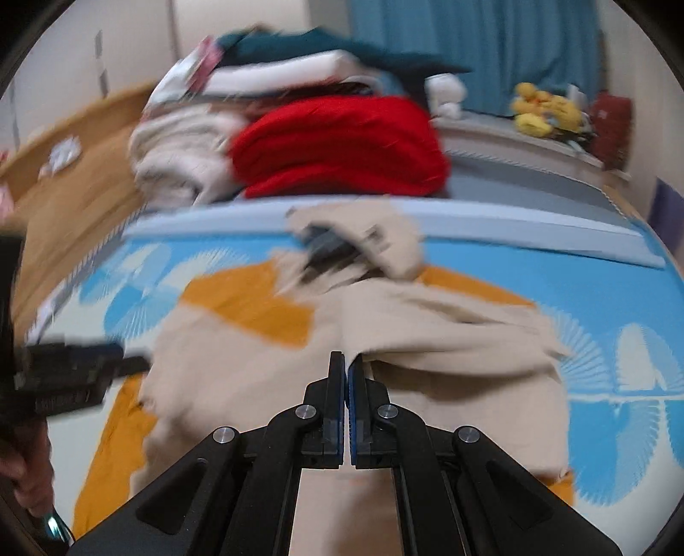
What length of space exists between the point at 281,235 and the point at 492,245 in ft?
1.45

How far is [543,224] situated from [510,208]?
0.09 metres

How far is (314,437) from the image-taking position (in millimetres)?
71

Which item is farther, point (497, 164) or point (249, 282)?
point (497, 164)

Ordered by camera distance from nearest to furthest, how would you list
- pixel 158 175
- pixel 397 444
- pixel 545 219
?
pixel 397 444
pixel 545 219
pixel 158 175

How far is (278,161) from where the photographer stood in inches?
24.17

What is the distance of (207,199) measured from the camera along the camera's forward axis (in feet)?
2.25

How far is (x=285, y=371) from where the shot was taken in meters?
0.30

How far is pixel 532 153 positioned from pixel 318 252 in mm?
1015

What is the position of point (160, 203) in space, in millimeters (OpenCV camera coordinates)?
(-711, -334, 808)

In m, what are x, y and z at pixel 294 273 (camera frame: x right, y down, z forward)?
(-0.072, -0.025, 0.386)

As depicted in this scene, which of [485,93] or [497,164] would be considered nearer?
[497,164]

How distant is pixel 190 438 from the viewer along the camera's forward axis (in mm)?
238

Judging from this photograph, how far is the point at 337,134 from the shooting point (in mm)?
515

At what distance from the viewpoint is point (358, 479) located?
8.06 inches

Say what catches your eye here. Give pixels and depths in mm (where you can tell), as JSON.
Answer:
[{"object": "beige sleeve", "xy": [436, 338]}, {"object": "jacket", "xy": [240, 364], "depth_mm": 312}]

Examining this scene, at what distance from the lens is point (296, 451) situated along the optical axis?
63mm

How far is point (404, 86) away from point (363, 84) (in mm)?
157
